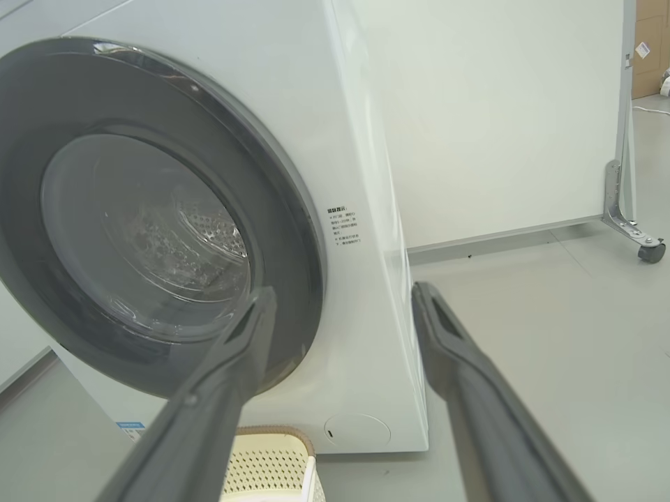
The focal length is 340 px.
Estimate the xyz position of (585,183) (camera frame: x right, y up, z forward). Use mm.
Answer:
(694, 188, 930)

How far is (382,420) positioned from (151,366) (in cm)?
35.2

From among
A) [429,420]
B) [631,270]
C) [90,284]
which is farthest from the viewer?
[631,270]

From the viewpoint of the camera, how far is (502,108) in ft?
2.85

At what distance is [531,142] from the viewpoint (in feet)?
2.94

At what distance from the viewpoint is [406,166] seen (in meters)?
0.96

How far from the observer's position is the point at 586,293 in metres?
0.80

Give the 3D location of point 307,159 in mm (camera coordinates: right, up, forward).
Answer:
(-28, 93, 352)

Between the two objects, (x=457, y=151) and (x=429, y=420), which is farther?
(x=457, y=151)

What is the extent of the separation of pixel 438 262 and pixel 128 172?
0.91 metres

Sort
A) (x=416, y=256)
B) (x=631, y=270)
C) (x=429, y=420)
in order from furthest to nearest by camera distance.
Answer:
(x=416, y=256) > (x=631, y=270) > (x=429, y=420)

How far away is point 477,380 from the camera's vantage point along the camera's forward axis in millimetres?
71

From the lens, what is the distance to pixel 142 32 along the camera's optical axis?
0.32 metres

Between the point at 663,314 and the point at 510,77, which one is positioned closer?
the point at 663,314

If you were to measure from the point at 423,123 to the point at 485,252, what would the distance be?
455 mm

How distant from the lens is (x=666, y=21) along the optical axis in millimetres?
2055

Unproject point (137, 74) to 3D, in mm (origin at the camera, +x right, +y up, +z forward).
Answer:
(-181, 162, 317)

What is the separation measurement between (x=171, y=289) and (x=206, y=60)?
33.5 centimetres

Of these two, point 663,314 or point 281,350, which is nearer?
point 281,350

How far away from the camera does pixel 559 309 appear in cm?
77.9

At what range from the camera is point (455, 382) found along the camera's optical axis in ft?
0.24

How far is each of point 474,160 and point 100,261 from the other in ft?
2.88

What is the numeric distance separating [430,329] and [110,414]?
0.77 meters
